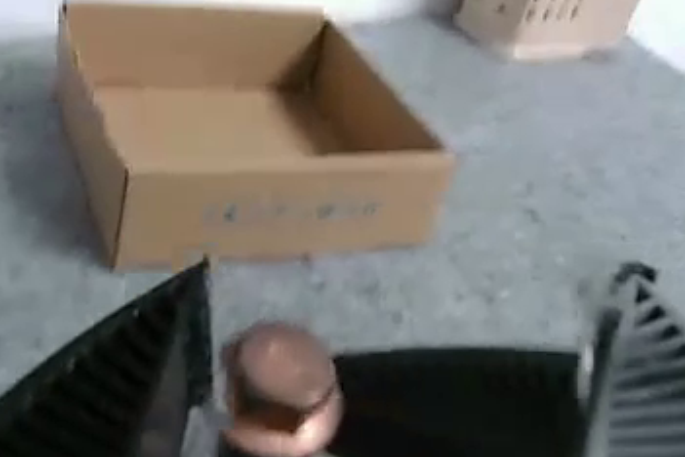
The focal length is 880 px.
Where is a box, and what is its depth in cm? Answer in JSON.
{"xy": [237, 133], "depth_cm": 46.5}
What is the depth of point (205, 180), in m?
0.343
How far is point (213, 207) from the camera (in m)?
0.353
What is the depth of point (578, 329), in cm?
38.7
